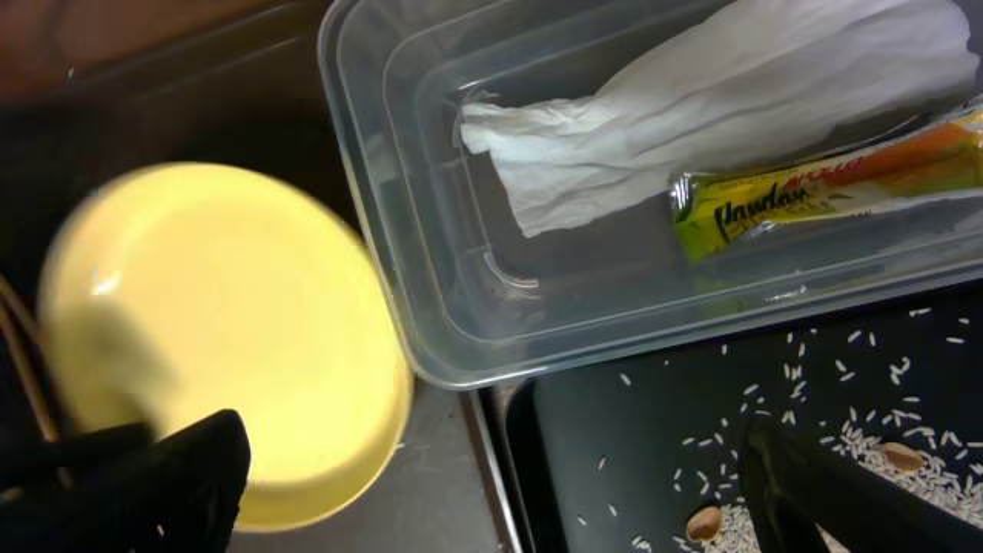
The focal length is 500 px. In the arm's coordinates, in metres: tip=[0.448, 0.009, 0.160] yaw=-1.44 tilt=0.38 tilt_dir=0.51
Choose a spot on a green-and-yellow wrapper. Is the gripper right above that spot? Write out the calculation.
Green-and-yellow wrapper: pixel (831, 175)
Going straight down, the gripper lands at: (517, 369)
Offset right in the picture ≈ 0.124 m
Offset up in the picture ≈ 0.069 m
Picture right, in the arm's axes = (cos(yaw), sin(yaw)) = (cos(-1.44), sin(-1.44)) = (0.130, -0.991)
Picture up, in the arm's axes = (-sin(yaw), cos(yaw)) = (0.991, 0.130)
Move = offset right * picture right + offset up * picture up = 0.124 * (0.130, -0.991) + 0.069 * (0.991, 0.130) = (0.084, -0.114) m
Goal = tip + move = (0.448, 0.009) + (0.084, -0.114) = (0.532, -0.105) m
Distance to move = sqrt(0.084^2 + (-0.114)^2) = 0.142 m
Lined up (within 0.02 m)? 0.142 >= 0.02, so no
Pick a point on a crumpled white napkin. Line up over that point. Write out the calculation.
Crumpled white napkin: pixel (693, 100)
Going straight down, the gripper lands at: (517, 369)
Offset right in the picture ≈ 0.069 m
Offset up in the picture ≈ 0.102 m
Picture right, in the arm's axes = (cos(yaw), sin(yaw)) = (cos(-1.44), sin(-1.44)) = (0.130, -0.991)
Picture up, in the arm's axes = (-sin(yaw), cos(yaw)) = (0.991, 0.130)
Move = offset right * picture right + offset up * picture up = 0.069 * (0.130, -0.991) + 0.102 * (0.991, 0.130) = (0.110, -0.055) m
Goal = tip + move = (0.448, 0.009) + (0.110, -0.055) = (0.558, -0.046) m
Distance to move = sqrt(0.110^2 + (-0.055)^2) = 0.123 m
Already lined up (within 0.02 m)? 0.123 >= 0.02, so no
